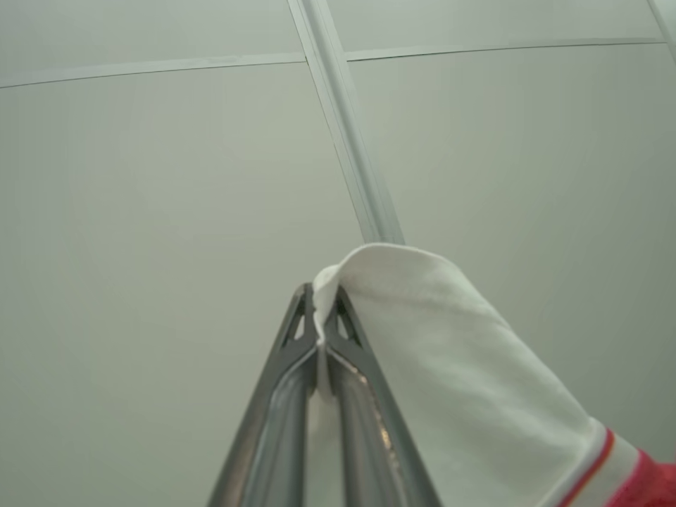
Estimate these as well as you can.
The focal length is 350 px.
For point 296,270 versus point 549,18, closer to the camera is point 296,270.
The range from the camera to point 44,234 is 15 in.
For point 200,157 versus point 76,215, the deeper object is point 200,157.
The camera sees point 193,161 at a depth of 18 in.
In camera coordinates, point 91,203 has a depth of 16 in.
